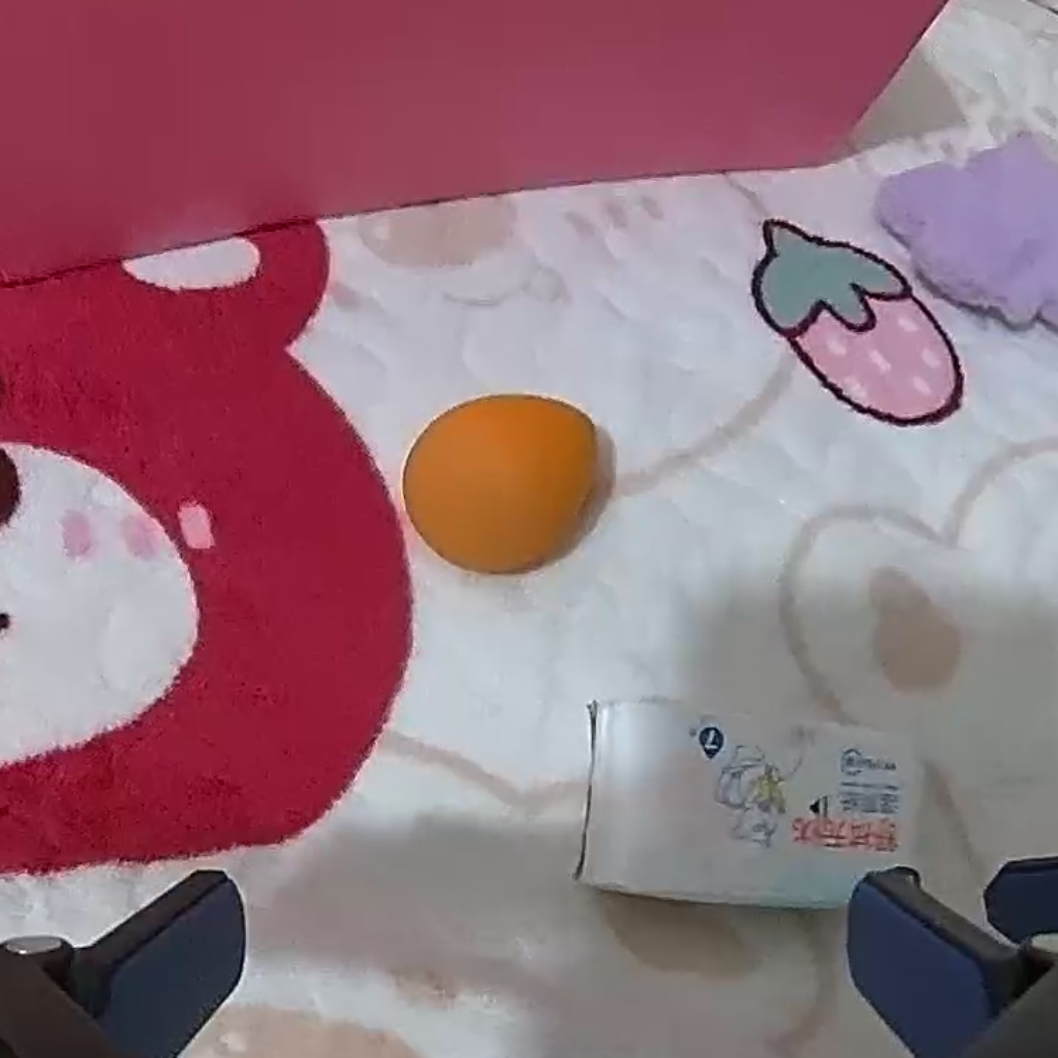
Measuring how far the purple plush is from the white tissue pack, with the tape's end hooked on the purple plush, which way does the tape run across the photo: right or left? left
Which sideways nudge to the orange sponge egg @ column 504, row 482 is the risky one with the white tissue pack nearby, left or right from the camera's view? right
If a wiper moved leftward across the whole photo, which would it pass later, the purple plush or the orange sponge egg @ column 504, row 482? the orange sponge egg
After rotating the image 180 degrees, would the white tissue pack be shown lower than the purple plush? no
